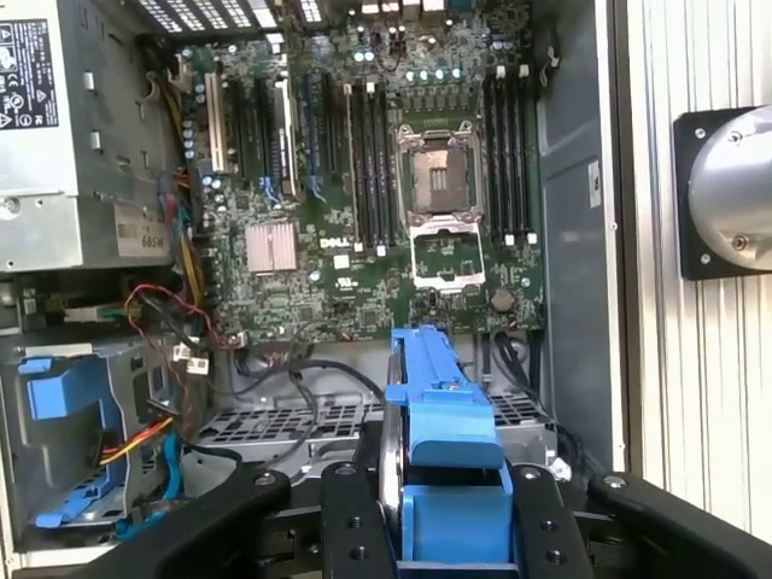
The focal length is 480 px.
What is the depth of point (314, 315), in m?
0.455
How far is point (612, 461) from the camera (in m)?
0.311
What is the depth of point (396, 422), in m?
0.122
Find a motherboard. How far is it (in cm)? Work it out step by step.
Position in the image: (360, 150)
Edges: (195, 181), (537, 161)
Span in the image = sqrt((537 - 195)**2 + (181 - 161)**2) = 343 px
Real span ~ 31.7 cm
Depth = focal length * real span / span in the image = 480 * 31.7 / 343 = 44.4 cm
